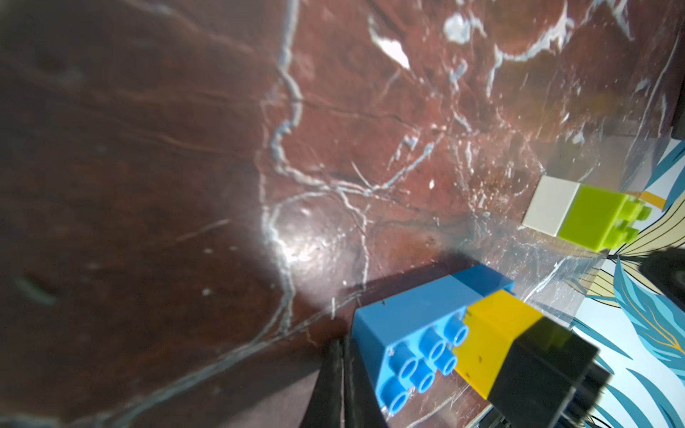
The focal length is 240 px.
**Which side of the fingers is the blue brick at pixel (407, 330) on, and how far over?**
Roughly 2.5 centimetres right for the blue brick at pixel (407, 330).

